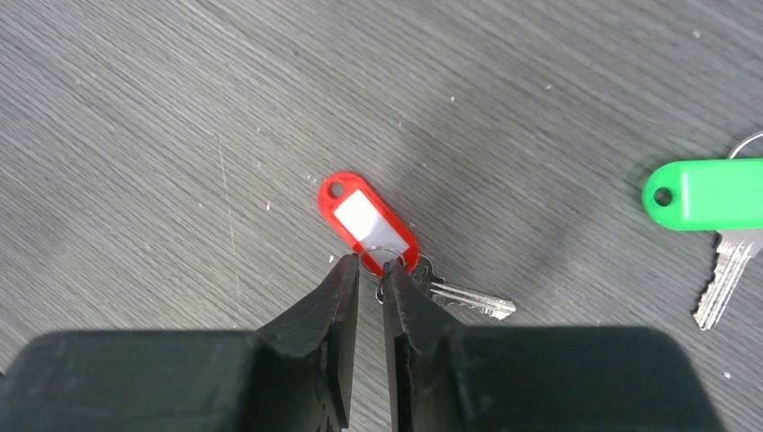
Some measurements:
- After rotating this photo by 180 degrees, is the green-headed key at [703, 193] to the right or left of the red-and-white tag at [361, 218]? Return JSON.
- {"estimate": "left"}
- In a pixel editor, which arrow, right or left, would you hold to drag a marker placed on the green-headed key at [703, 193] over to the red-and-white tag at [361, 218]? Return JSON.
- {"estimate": "left"}
